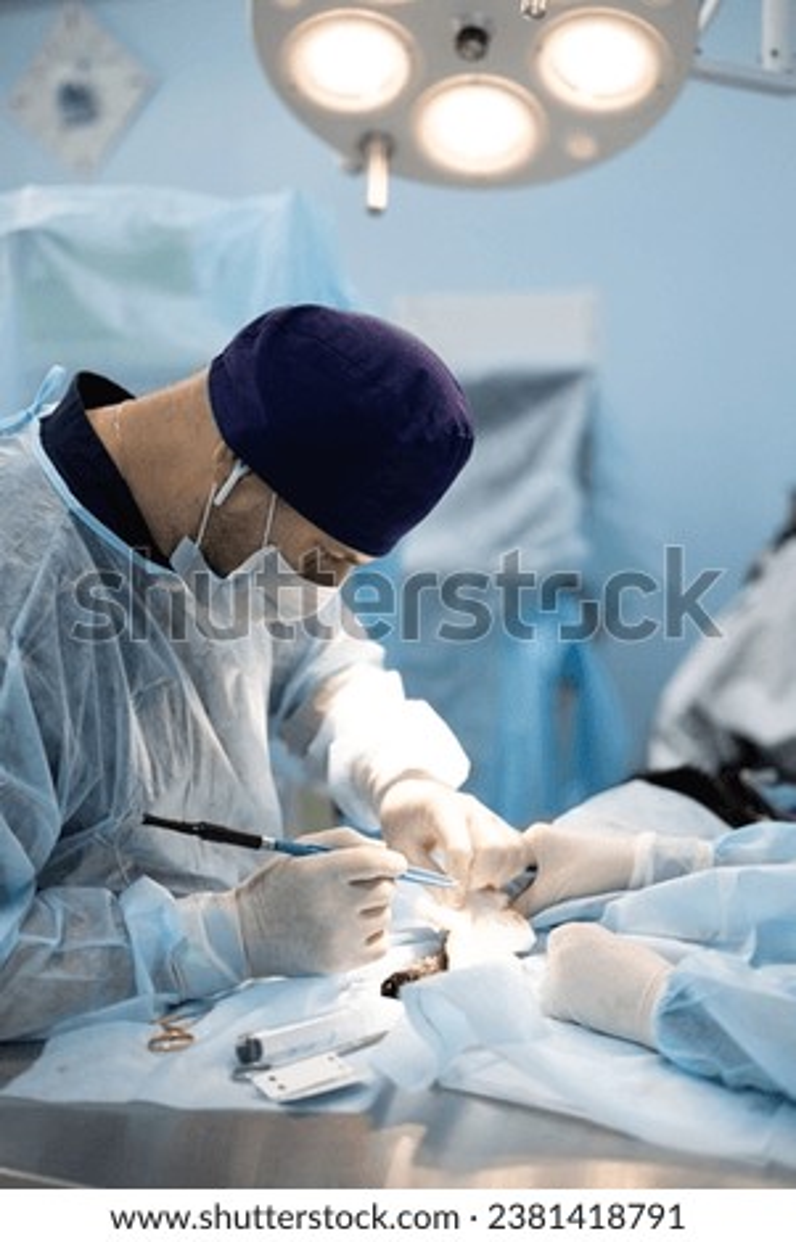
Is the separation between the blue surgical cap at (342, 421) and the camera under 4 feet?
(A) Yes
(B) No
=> (B) No
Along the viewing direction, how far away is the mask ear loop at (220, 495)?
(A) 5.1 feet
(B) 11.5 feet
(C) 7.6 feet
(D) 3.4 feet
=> (A) 5.1 feet
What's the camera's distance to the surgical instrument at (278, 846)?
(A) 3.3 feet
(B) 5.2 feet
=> (B) 5.2 feet
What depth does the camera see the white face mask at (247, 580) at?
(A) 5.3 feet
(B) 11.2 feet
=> (A) 5.3 feet
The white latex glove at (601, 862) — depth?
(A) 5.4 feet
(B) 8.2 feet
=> (A) 5.4 feet
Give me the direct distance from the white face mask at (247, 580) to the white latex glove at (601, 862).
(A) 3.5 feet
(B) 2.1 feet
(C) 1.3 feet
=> (C) 1.3 feet
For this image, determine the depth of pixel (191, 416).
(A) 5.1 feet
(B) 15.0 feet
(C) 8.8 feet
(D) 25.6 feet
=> (A) 5.1 feet
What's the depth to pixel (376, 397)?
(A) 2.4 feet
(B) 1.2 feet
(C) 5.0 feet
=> (C) 5.0 feet
